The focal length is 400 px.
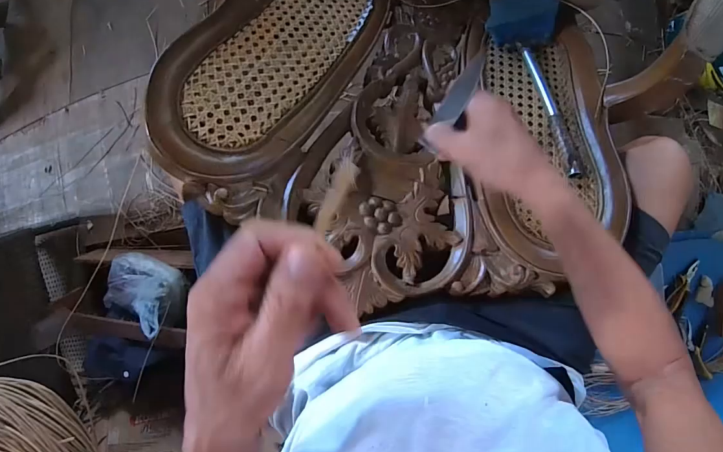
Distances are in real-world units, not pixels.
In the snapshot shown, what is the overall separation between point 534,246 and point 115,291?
0.782 m

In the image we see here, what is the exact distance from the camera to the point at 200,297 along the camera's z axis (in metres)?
0.181

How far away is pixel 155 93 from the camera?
1.228 feet

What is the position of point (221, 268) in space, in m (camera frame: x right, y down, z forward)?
(-0.067, 0.019, 0.182)

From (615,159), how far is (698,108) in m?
0.803

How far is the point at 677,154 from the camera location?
1.368 ft

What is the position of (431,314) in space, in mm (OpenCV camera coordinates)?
(76, 95, 418)

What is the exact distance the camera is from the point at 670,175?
0.403 meters

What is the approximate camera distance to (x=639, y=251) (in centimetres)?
41.3

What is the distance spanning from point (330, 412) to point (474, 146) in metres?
0.274

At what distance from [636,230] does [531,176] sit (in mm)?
231

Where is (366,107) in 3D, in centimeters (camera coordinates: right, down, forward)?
(0.5, -14.7, 47.9)

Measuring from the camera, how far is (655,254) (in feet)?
1.359

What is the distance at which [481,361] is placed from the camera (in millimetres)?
329

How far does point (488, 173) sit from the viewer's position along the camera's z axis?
0.329 metres

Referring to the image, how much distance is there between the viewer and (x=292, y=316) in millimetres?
184

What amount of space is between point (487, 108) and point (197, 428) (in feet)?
1.093
